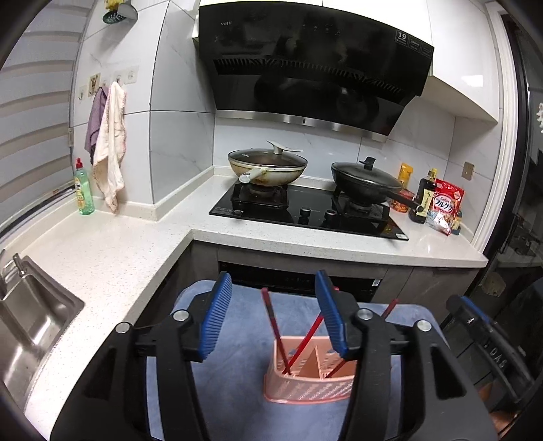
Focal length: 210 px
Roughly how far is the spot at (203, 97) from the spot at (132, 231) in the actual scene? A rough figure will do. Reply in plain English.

A straight line from the spot at (203, 97) to the spot at (132, 231) would be 65cm long.

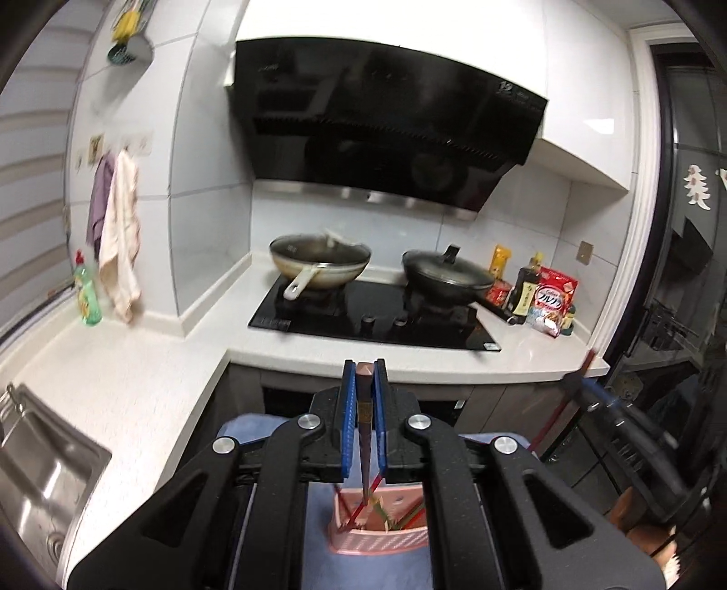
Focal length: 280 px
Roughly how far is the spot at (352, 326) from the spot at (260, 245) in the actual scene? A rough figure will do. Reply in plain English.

A straight line from the spot at (352, 326) to the spot at (260, 245) would be 60cm long.

